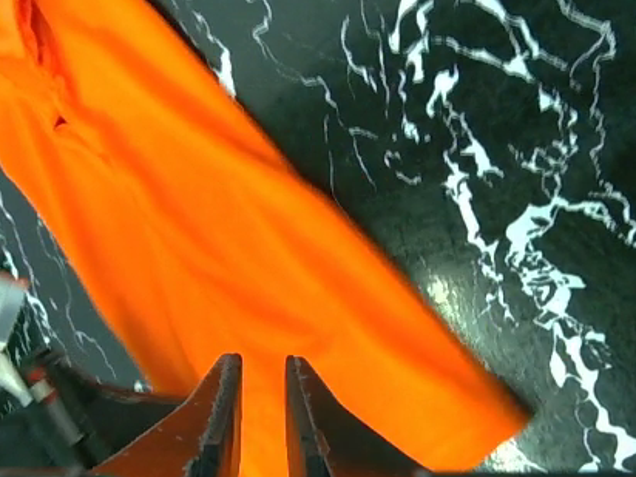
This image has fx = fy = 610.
* **end effector lateral offset to the orange cloth at (206, 253):** left by 4 centimeters
* **end effector approach offset of the orange cloth at (206, 253):** 19 centimeters
